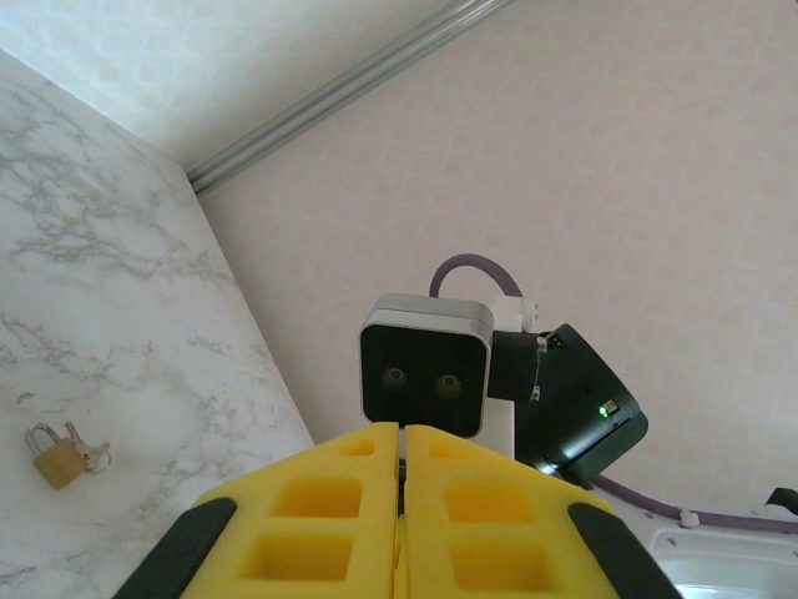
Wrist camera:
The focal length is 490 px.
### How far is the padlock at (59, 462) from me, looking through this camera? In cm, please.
30.4 centimetres.

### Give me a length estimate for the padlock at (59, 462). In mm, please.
44 millimetres.

